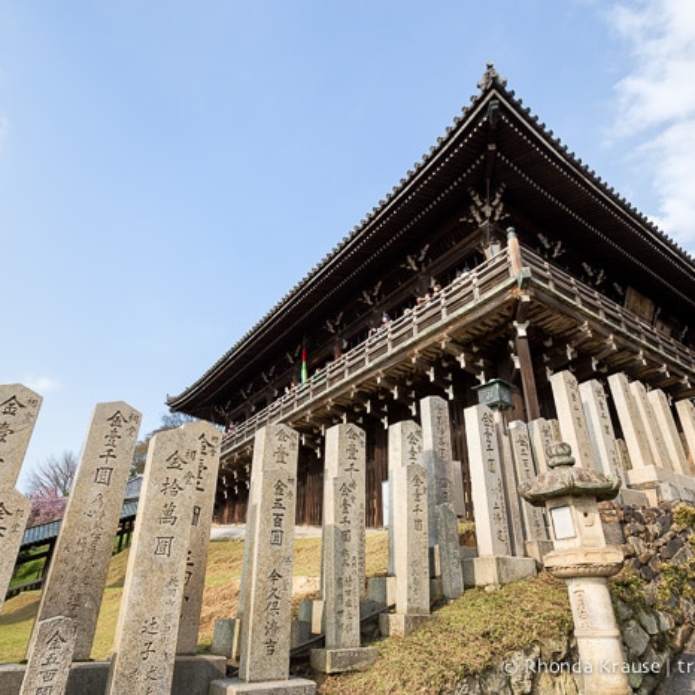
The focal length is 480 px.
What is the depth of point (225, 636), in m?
4.211
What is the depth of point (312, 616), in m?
4.406
